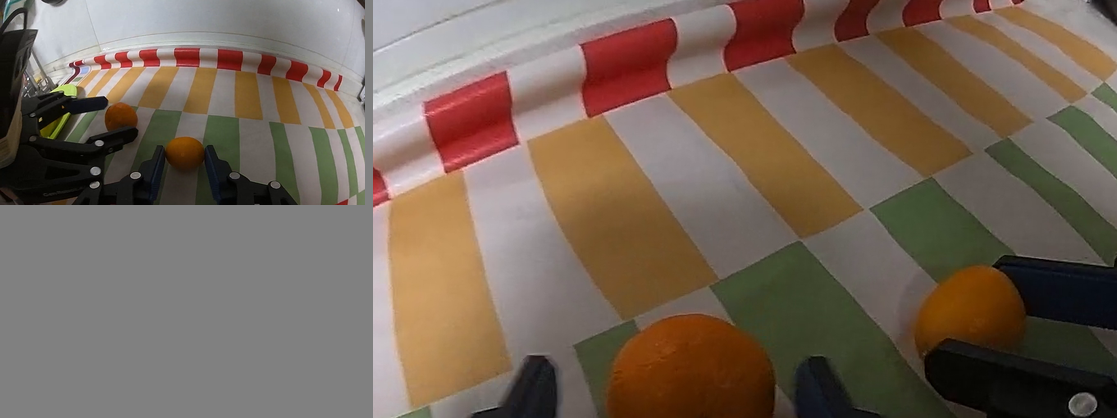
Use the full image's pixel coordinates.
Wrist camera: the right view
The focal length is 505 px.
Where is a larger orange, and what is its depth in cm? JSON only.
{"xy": [692, 393], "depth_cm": 10.6}
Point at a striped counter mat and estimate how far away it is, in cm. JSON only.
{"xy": [598, 205], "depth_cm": 19.3}
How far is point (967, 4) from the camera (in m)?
0.296
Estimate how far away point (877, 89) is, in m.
0.236
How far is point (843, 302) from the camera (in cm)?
15.7
